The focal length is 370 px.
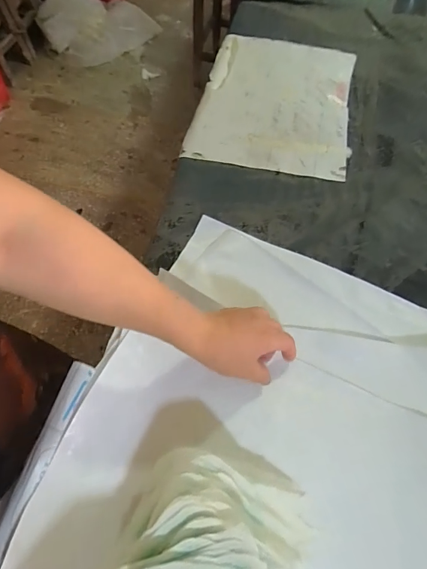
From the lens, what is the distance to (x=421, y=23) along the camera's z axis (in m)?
0.751

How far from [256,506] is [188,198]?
42.5cm

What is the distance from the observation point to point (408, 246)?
0.547 m

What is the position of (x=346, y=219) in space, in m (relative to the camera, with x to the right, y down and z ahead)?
(0.215, -0.108, 0.575)

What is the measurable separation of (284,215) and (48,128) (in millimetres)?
1601

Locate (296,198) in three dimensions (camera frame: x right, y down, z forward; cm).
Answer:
(13.8, -14.8, 59.2)

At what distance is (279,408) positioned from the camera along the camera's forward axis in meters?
0.473

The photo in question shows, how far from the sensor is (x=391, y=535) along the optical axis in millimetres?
414

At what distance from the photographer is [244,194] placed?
59.7cm

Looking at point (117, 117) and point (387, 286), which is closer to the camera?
point (387, 286)

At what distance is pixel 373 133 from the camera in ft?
2.093

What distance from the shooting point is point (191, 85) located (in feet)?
5.435

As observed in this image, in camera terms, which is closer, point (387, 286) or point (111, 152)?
point (387, 286)

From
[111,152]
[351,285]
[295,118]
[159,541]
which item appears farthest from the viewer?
[111,152]

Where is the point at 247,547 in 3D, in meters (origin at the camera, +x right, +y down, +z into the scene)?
(0.029, 0.220, 0.349)

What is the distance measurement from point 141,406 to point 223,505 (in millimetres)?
150

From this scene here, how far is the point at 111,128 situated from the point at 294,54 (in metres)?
1.189

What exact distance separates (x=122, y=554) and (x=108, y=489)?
0.239 ft

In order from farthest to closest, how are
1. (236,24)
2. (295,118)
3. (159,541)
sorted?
(236,24) > (295,118) > (159,541)

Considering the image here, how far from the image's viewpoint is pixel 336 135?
0.649m

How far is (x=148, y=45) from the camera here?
190.0 centimetres

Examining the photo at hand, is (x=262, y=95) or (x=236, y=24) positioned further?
(x=236, y=24)

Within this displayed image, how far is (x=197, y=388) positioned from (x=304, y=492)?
160 mm
